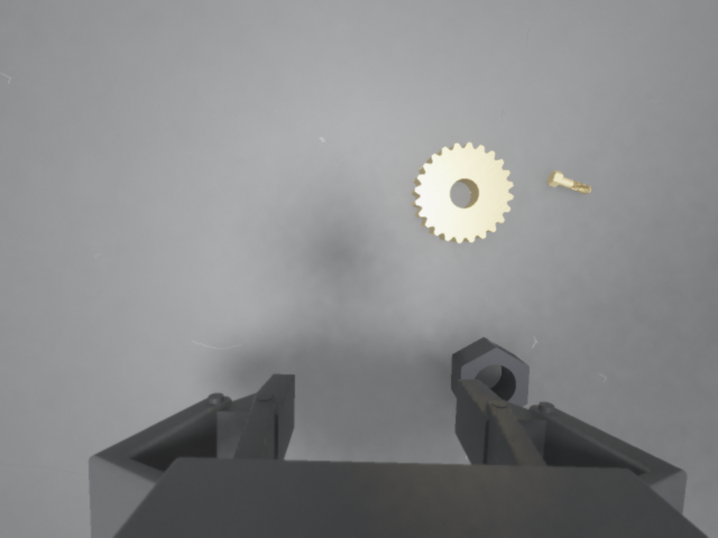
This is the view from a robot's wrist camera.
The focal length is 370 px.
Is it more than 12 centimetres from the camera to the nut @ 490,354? Yes
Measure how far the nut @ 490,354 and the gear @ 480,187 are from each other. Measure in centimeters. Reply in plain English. My estimate is 9.3 centimetres.
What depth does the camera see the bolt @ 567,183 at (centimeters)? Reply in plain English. It's about 20.9 centimetres away.
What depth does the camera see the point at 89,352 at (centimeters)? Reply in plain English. 22.2 centimetres, roughly.
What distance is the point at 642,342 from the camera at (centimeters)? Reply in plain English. I'd estimate 22.7 centimetres.
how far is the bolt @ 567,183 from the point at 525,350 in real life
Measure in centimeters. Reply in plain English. That's roughly 10.2 centimetres.
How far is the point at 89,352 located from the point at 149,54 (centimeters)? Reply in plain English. I get 17.8 centimetres.
